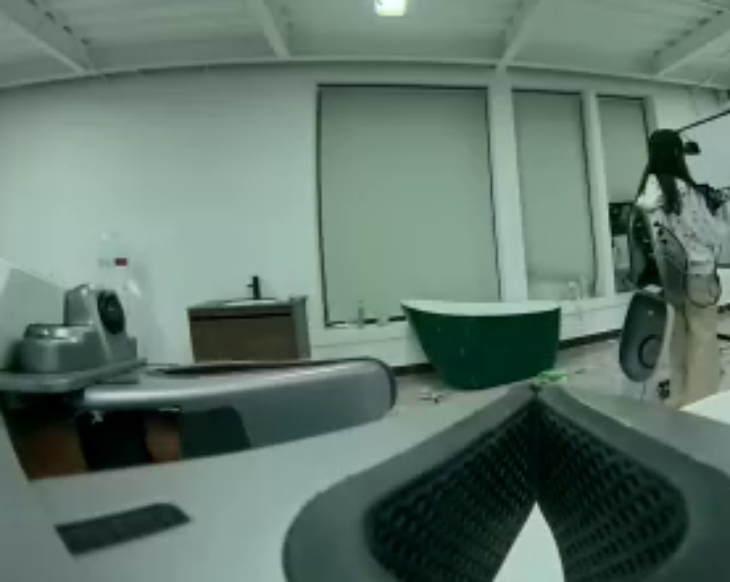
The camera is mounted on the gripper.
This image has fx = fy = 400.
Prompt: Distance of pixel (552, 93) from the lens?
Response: 13.4 feet

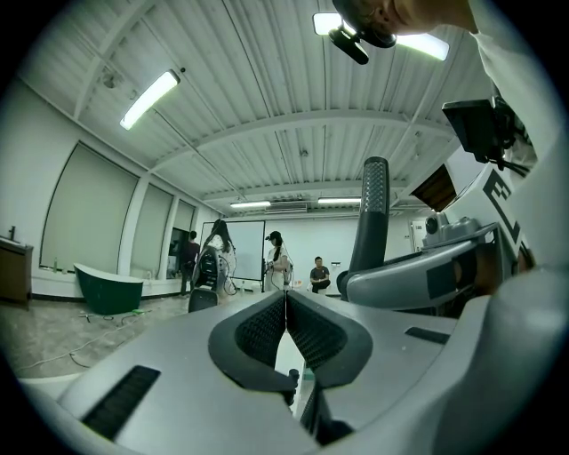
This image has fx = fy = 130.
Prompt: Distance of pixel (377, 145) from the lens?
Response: 8.1 feet

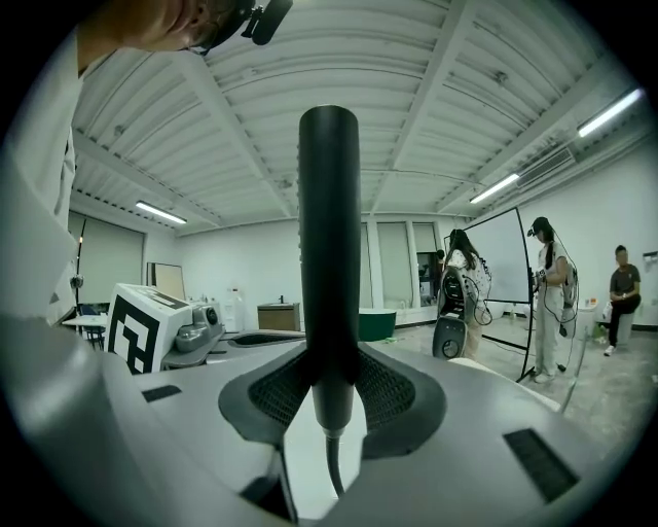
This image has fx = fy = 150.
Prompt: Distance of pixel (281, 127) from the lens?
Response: 6.2 feet

